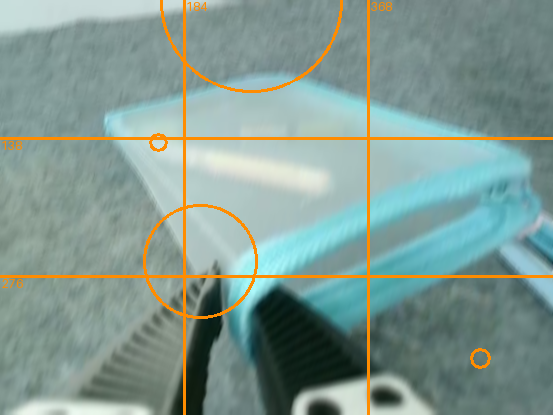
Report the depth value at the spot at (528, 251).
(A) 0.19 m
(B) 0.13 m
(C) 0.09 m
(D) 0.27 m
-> A
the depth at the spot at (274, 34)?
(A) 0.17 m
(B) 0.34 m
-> B
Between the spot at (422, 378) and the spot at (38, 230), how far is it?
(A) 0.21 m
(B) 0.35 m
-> A
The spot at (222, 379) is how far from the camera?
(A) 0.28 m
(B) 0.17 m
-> B
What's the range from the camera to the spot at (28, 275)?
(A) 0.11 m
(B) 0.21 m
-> B
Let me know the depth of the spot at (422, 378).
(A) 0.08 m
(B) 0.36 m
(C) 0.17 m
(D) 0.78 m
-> C
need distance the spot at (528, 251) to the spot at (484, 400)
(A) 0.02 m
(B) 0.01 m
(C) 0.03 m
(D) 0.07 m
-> D
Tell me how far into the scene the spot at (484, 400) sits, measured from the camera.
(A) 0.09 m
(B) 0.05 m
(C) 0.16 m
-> C
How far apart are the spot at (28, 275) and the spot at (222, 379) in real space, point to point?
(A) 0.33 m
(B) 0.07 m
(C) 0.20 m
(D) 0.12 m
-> D
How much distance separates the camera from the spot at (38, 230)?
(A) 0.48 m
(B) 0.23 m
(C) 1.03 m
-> B
